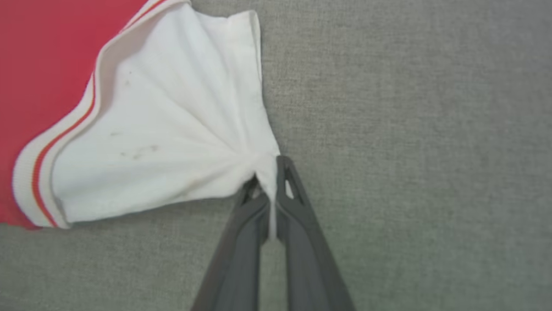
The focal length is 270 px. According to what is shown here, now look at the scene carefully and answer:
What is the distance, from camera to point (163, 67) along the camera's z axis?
149 mm

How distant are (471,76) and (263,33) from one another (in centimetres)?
12.2

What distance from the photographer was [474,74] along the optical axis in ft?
0.494

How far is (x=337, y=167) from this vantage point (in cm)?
14.0

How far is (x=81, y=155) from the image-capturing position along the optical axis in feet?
0.448

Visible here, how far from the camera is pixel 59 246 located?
14.2 cm

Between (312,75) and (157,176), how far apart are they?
10.0 centimetres

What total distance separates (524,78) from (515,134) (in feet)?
0.114

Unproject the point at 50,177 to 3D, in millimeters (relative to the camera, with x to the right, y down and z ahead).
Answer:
(-119, 12, 136)

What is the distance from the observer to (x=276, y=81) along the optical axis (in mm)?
152

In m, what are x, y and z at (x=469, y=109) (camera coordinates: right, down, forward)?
(0.106, -0.025, 0.146)

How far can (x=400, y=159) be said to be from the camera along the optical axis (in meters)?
0.142

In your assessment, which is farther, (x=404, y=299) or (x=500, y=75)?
(x=500, y=75)

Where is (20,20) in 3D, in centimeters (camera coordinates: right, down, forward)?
(-17.6, -9.3, 17.0)

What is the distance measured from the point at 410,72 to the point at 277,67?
7.6cm

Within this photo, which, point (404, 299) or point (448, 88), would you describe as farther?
point (448, 88)

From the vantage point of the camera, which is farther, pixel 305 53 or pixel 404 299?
pixel 305 53

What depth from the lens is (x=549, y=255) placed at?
0.426ft

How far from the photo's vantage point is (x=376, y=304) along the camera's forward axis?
128mm

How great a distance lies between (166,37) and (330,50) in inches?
3.78

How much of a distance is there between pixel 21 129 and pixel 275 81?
155 mm
